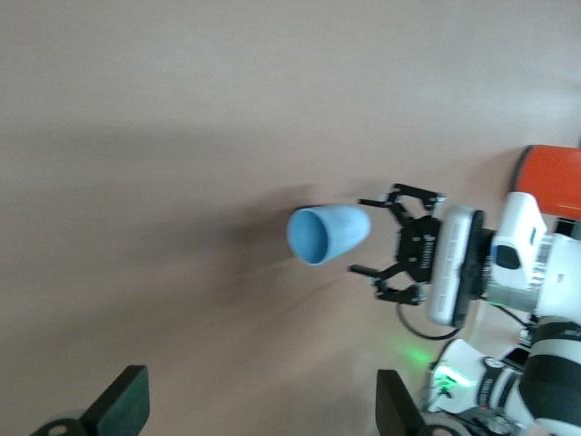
camera range to the cup at x=325, y=231: 532 mm
the cup at x=325, y=231 sideways distance from gripper: Right: 62 mm
